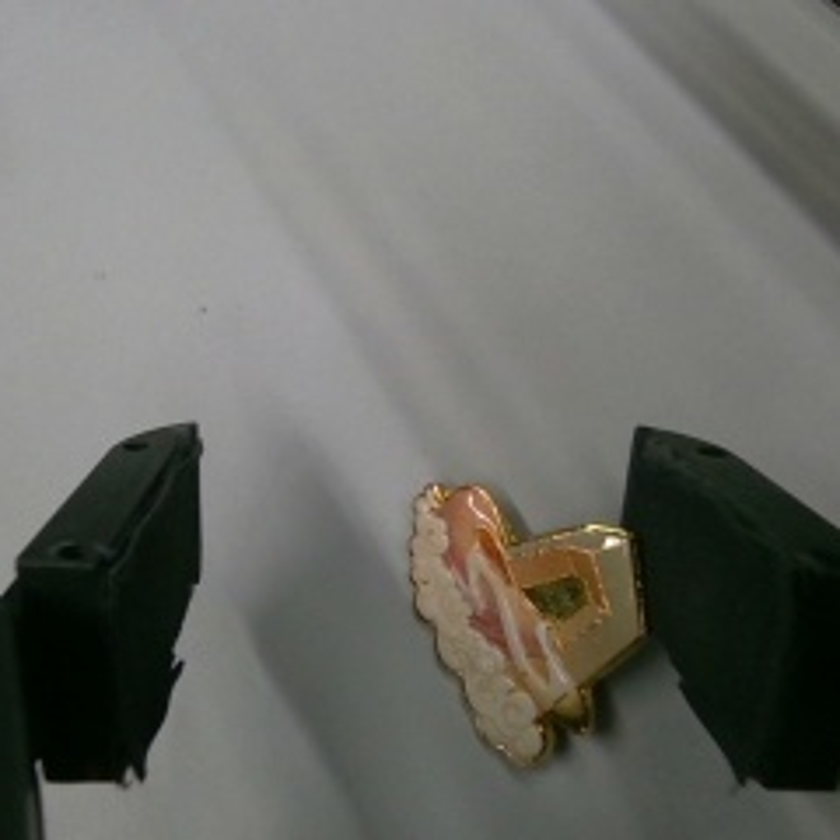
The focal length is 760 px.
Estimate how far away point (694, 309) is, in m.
0.116
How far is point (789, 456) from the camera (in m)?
0.107
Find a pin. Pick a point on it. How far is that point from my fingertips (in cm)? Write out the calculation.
Where the fingertips would meet: pixel (394, 478), depth ≈ 11.2 cm
Pin: pixel (530, 603), depth ≈ 9.9 cm
Ahead = object depth - fingertip depth = 9.9 - 11.2 = -1.3 cm
Right of the fingertips ≈ 1.7 cm
Down from the fingertips ≈ 1.5 cm
Distance = √(ahead² + right² + down²) = √((-1.3)² + 1.7² + 1.5²) = 2.6 cm
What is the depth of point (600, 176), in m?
0.127
